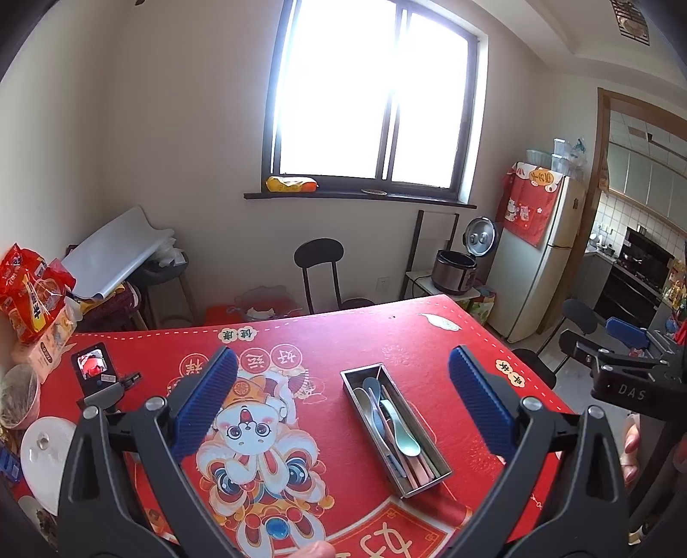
**Question:** depth of the spot at x=193, y=263
Use cm.
**Answer:** 120.0 cm

**Question:** Distance of the spot at x=157, y=314 from the lens? Use cm.
**Answer:** 119.0 cm

**Question:** I need the actual distance from the spot at x=470, y=312 to the spot at x=328, y=316, not the on-screen one. Use cm.
**Answer:** 142.4 cm

**Question:** Looking at this photo, what's the depth of the spot at x=470, y=312? Use cm.
**Answer:** 177.3 cm

**Question:** How far would I have to move to get from the spot at x=264, y=446 to the spot at x=193, y=263 in a straight line? Use cm.
**Answer:** 109.4 cm

**Question:** Roughly how far is the spot at x=157, y=314 from the spot at x=441, y=438 in the actual scene? Use cm.
**Answer:** 144.2 cm

